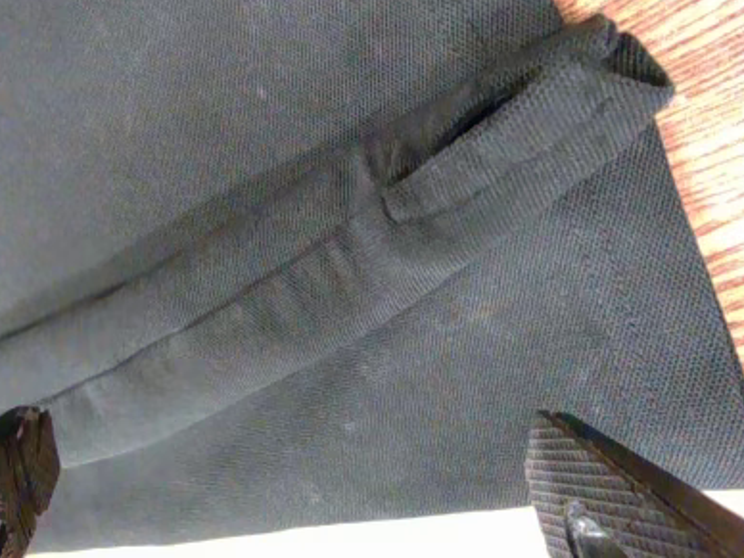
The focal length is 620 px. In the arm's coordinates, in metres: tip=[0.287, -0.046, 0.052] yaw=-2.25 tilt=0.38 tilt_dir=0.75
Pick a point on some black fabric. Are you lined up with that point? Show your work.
Black fabric: at (167, 152)
Spot straight below the gripper: (390, 263)
Gap right in the picture ≈ -0.061 m
Gap up in the picture ≈ 0.021 m
Picture right, in the arm's axes = (cos(yaw), sin(yaw)) = (cos(-2.25), sin(-2.25)) = (-0.628, -0.778)
Picture up, in the arm's axes = (-sin(yaw), cos(yaw)) = (0.778, -0.628)
Move = gap right × picture right + gap up × picture up = -0.061 × (-0.628, -0.778) + 0.021 × (0.778, -0.628) = (0.055, 0.034) m
Goal = tip + move = (0.287, -0.046) + (0.055, 0.034) = (0.342, -0.012) m
Distance to move = √(0.055² + 0.034²) = 0.065 m
Lined up (within 0.02 m)? 0.065 ≥ 0.02, so no
